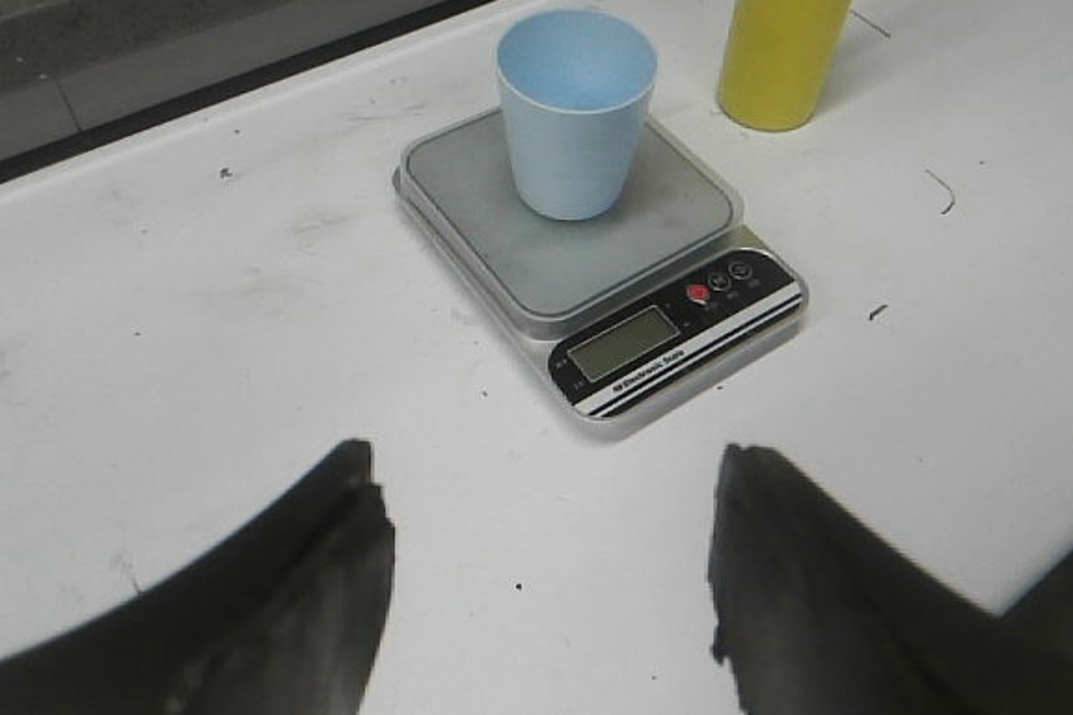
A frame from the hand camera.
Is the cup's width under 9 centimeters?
yes
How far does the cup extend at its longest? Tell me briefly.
Looks like 10.0 centimeters.
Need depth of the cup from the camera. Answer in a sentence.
The depth is 45.5 centimeters.
